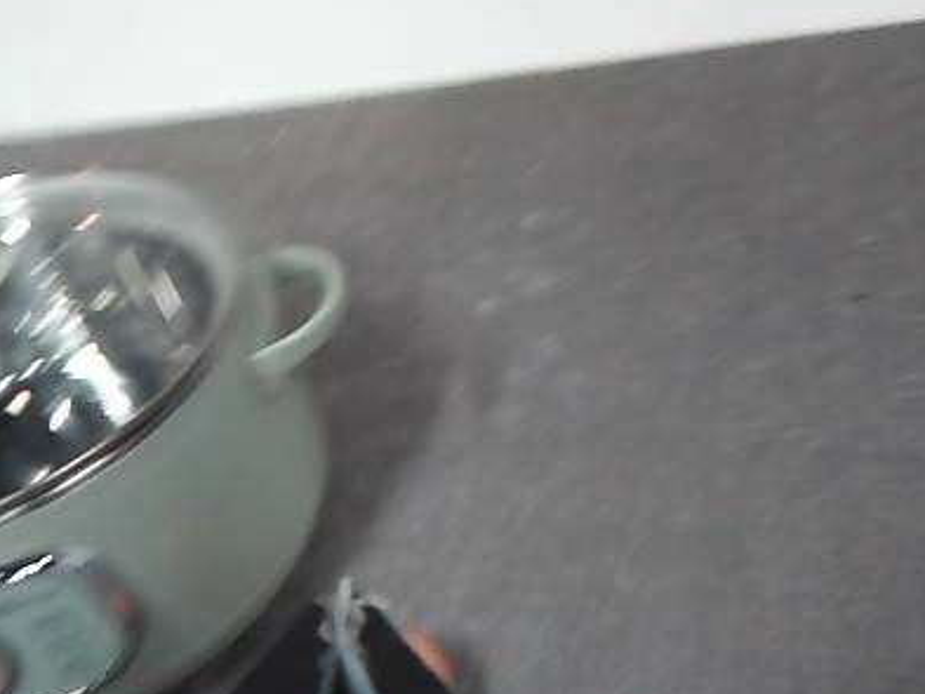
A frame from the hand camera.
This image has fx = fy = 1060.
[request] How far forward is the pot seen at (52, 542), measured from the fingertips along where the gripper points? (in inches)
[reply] 8.0 in.
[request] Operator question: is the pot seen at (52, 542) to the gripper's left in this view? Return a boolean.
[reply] True
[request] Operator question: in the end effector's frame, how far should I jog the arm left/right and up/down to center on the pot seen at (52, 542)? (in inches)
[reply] Left: 3.9 in, then down: 3.7 in.
